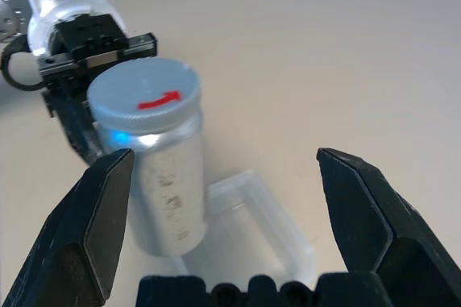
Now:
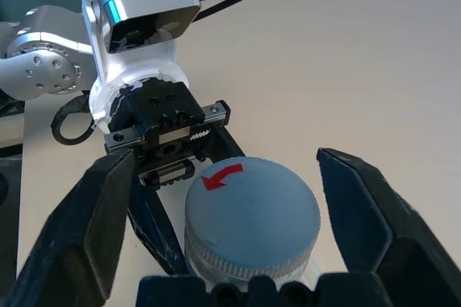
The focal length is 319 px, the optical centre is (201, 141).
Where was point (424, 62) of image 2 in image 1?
[377, 18]
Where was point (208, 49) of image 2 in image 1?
[169, 21]
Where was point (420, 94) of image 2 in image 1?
[372, 46]
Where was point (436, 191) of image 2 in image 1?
[383, 129]
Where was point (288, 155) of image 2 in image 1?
[246, 109]
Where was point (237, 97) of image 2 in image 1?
[197, 62]
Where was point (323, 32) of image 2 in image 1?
out of view
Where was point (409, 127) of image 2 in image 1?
[361, 76]
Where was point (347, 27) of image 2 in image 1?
out of view
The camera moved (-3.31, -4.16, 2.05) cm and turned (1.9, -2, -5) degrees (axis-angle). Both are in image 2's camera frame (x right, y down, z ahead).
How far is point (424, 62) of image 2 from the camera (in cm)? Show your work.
Match in image 1: (377, 18)
Lens distortion: small
Corrected for the turn = (377, 18) rotated by (-1.9, 2, 5) degrees = (399, 44)
Shift in x = 399 - 424 = -25 px
Pixels from centre = 399 - 201 = 198 px
Depth = (focal length · move right - pixels from centre · move ahead) / shift = (319 · (-3.31) - 198 · 2.05) / (-25) = (-1055.89 - 405.9) / (-25) = -1461.79 / (-25) = 58.5 cm
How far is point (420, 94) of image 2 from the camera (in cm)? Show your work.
Match in image 1: (372, 46)
Lens distortion: small
Corrected for the turn = (372, 46) rotated by (-1.9, 2, 5) degrees = (392, 71)
Shift in x = 392 - 420 = -28 px
Pixels from centre = 392 - 201 = 191 px
Depth = (focal length · move right - pixels from centre · move ahead) / shift = (319 · (-3.31) - 191 · 2.05) / (-28) = (-1055.89 - 391.55) / (-28) = -1447.44 / (-28) = 51.7 cm
